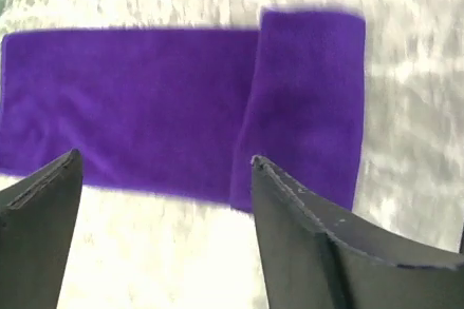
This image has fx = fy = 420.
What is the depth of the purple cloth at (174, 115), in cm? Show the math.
Actual size ≈ 14.7 cm
Edges: (174, 30), (174, 194)
Apparent size = 194 - 30 = 164 px
Distance from the camera = focal length * actual size / apparent size = 420 * 14.7 / 164 = 37.6 cm
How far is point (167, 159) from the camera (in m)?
0.35
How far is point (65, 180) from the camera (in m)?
0.13
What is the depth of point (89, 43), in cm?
40.4
